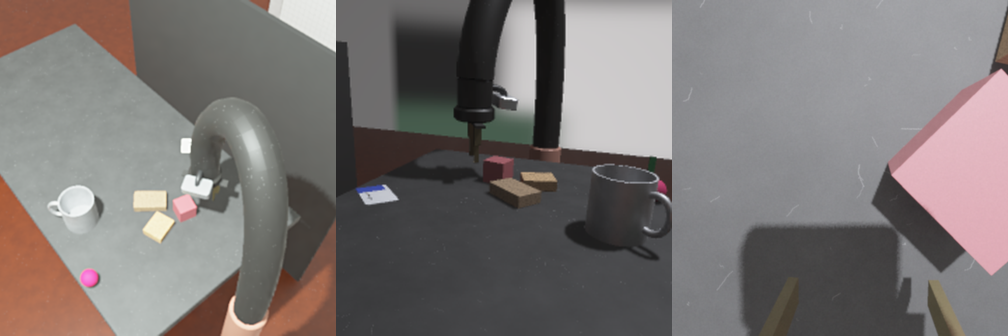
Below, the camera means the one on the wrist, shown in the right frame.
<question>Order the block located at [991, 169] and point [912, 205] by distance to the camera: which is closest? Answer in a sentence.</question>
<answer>The closer one is the block located at [991, 169].</answer>
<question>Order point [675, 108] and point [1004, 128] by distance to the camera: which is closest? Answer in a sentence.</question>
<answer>The closer one is point [1004, 128].</answer>
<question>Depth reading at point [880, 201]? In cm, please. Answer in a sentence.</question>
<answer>It's roughly 15.0cm from the lens.</answer>
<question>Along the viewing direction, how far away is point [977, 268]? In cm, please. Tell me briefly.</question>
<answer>Around 14.7cm.</answer>
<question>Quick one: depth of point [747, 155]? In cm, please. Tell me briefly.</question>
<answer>Roughly 15.5cm from the viewpoint.</answer>
